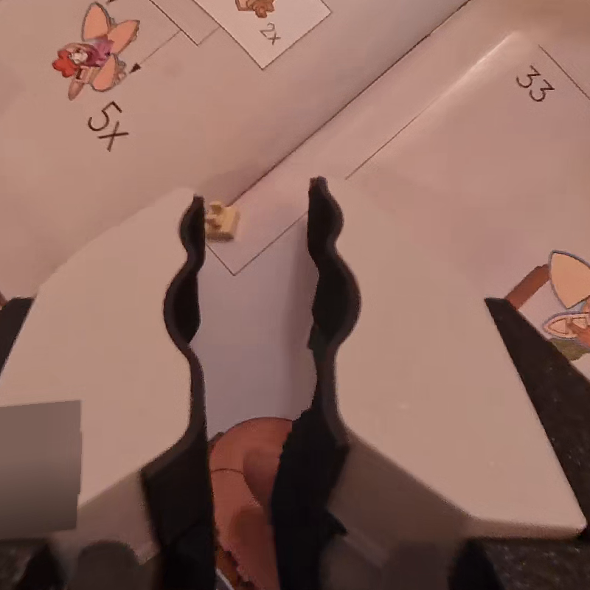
Q: From where this photo was taken, how far away is the spot at pixel column 82, row 113?
[a] 9.7 centimetres [b] 45.6 centimetres [c] 27.2 centimetres [d] 16.2 centimetres
A: [d]
Q: From where this photo was taken, how far away is the spot at pixel column 118, row 53?
[a] 11.1 centimetres [b] 16.4 centimetres
A: [b]
Q: From where this photo was taken, how far away is the spot at pixel column 116, row 69?
[a] 16.4 centimetres [b] 23.9 centimetres [c] 11.2 centimetres [d] 34.9 centimetres
A: [a]
Q: From where this photo was taken, how far away is the spot at pixel column 394, row 267?
[a] 6.7 centimetres [b] 15.4 centimetres [c] 10.1 centimetres [d] 23.3 centimetres
A: [c]
Q: From where this photo was taken, how far away is the spot at pixel column 365, row 507?
[a] 11.7 centimetres [b] 7.3 centimetres
A: [b]
Q: From where this photo was taken, how far away is the spot at pixel column 445, row 44?
[a] 16.3 centimetres [b] 8.7 centimetres
A: [a]
Q: does the spot at pixel column 402, row 395 exceed 6 centimetres in distance from the camera
[a] No [b] Yes
A: [b]
